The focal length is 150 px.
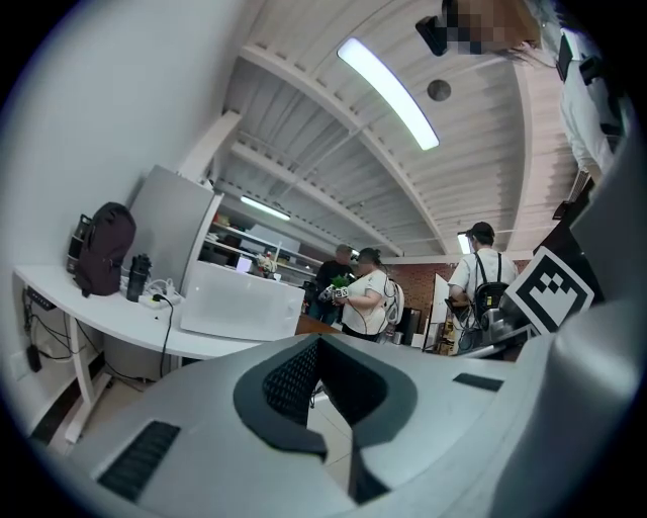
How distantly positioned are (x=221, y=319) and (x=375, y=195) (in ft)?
9.844

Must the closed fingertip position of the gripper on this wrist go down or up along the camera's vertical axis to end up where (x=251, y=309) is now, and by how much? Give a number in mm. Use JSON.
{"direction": "down", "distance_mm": 143}

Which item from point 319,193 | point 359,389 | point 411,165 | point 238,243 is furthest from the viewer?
point 238,243

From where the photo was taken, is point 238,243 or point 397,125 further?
point 238,243

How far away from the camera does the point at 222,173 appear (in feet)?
9.262

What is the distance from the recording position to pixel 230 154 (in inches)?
86.05

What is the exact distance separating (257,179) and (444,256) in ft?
17.988

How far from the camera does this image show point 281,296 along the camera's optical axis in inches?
23.69

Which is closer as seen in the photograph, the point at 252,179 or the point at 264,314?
the point at 264,314

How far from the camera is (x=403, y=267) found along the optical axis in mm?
4770

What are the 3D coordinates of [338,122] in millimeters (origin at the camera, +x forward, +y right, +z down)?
(1499, 197, -1642)

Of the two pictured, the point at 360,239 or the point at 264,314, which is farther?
the point at 360,239

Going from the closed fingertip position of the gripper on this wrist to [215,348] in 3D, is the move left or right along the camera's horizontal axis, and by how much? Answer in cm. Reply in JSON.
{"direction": "left", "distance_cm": 35.0}

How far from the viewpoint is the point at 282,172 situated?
2.445m

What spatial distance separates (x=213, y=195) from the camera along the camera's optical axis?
0.915 m

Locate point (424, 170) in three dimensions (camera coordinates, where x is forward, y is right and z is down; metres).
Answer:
(1.813, 1.496, -1.276)

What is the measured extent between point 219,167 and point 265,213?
2256 millimetres

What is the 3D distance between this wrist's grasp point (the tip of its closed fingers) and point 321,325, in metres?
1.228

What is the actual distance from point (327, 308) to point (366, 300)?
2.379 ft

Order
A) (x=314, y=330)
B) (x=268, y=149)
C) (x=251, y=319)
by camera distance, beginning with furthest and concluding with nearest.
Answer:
(x=268, y=149), (x=314, y=330), (x=251, y=319)

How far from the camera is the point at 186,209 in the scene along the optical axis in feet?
2.596

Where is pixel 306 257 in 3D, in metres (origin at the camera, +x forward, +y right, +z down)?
(4.511, -0.454, 0.003)

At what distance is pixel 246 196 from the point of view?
2959 millimetres

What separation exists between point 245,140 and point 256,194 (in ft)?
5.740

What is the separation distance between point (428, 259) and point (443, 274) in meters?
0.677

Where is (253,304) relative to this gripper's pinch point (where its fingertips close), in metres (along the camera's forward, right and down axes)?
(0.426, -0.268, 0.124)

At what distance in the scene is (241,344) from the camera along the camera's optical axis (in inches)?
18.83
